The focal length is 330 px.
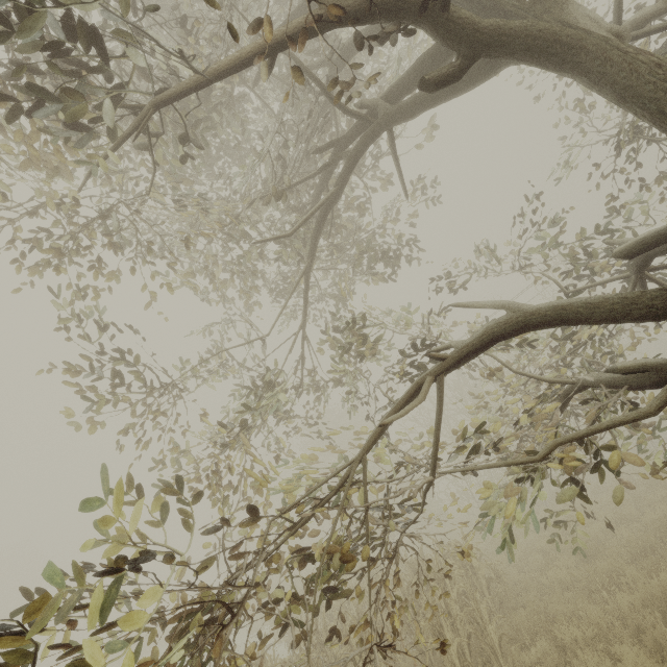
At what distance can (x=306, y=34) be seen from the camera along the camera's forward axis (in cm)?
226

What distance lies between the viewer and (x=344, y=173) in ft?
15.3

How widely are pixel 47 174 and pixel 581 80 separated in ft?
17.1

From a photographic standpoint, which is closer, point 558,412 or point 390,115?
point 558,412

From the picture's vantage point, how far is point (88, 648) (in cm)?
146

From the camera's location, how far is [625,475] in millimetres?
16391

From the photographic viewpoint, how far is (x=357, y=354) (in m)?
5.24

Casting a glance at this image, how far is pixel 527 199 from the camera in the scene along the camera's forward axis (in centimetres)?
562

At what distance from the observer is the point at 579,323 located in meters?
2.49

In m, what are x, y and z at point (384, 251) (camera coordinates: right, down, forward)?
(1.06, -1.72, 7.01)

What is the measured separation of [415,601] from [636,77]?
9393 millimetres

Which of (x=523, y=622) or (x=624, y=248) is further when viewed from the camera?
(x=523, y=622)

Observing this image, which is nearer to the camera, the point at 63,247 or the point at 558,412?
the point at 558,412

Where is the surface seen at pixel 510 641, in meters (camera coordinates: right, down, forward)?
(3.53, 6.16, 6.67)

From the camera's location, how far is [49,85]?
5.53 metres

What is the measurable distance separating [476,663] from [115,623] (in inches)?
309

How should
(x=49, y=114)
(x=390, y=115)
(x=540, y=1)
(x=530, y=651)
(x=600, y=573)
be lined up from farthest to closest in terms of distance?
1. (x=600, y=573)
2. (x=530, y=651)
3. (x=390, y=115)
4. (x=540, y=1)
5. (x=49, y=114)

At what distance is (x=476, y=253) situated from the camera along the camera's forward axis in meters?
7.01

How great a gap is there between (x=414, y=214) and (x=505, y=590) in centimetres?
946

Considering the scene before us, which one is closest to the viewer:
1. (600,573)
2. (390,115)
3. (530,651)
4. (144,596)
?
(144,596)

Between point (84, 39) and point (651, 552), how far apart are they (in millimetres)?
12422

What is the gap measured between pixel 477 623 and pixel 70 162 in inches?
362

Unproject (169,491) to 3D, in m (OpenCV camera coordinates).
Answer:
(-1.46, 1.40, 2.96)
